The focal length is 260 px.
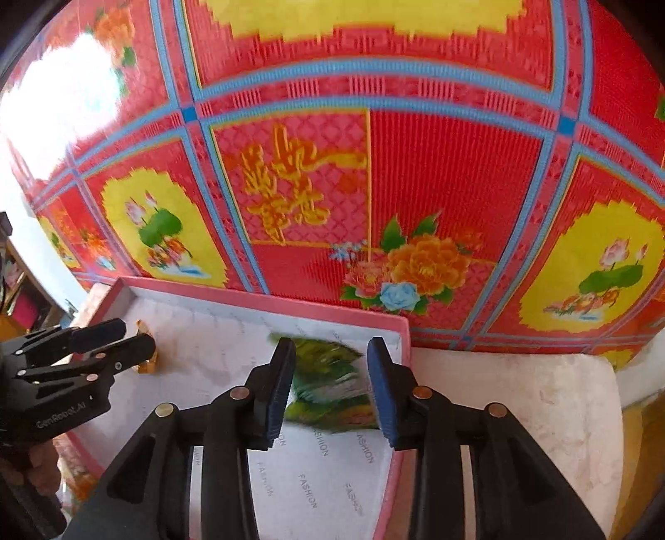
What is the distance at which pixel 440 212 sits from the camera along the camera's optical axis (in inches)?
3.74

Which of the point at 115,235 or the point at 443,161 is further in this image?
the point at 115,235

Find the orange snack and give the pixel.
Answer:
(148, 366)

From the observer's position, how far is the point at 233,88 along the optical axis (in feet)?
0.232

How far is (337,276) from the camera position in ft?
0.455

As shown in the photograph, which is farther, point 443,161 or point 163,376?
point 163,376

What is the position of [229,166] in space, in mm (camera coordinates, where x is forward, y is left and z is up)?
(99, 46, 49)

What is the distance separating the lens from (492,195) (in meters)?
0.082

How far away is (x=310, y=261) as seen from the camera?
5.30 inches

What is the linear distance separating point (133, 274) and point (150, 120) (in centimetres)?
17.8

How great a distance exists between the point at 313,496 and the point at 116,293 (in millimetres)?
257

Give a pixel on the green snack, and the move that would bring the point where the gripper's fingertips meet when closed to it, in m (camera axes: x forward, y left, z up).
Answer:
(329, 386), offset (-0.004, 0.003, -0.020)

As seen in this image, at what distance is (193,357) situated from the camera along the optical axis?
0.170m

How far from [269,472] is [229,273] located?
130mm

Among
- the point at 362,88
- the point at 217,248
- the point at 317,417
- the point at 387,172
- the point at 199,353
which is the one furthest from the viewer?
the point at 199,353

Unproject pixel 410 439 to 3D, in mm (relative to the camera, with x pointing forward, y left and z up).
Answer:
(63, -23, -49)

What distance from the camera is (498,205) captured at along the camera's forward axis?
0.084 m

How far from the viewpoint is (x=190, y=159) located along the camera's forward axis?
98 millimetres

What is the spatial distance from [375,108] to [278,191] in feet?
0.180
